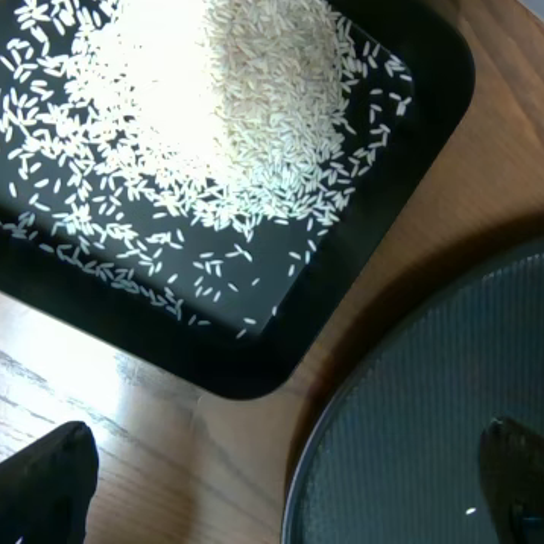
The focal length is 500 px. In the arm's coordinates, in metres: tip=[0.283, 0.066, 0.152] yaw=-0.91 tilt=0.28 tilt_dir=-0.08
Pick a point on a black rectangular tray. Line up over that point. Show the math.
Black rectangular tray: at (236, 366)
Where the gripper would land: (226, 260)
Error right in the picture: about 0.003 m
Error up in the picture: about -0.052 m
Picture right, in the arm's axes = (cos(yaw), sin(yaw)) = (cos(-0.91), sin(-0.91)) = (0.614, -0.790)
Picture up, in the arm's axes = (-sin(yaw), cos(yaw)) = (0.790, 0.614)
Move = error right * picture right + error up * picture up = 0.003 * (0.614, -0.790) + (-0.052) * (0.790, 0.614) = (-0.039, -0.034) m
New position = tip + move = (0.283, 0.066) + (-0.039, -0.034) = (0.244, 0.032) m
Length of the move = sqrt((-0.039)^2 + (-0.034)^2) = 0.052 m
Already lined up (within 0.02 m)? 0.052 >= 0.02, so no
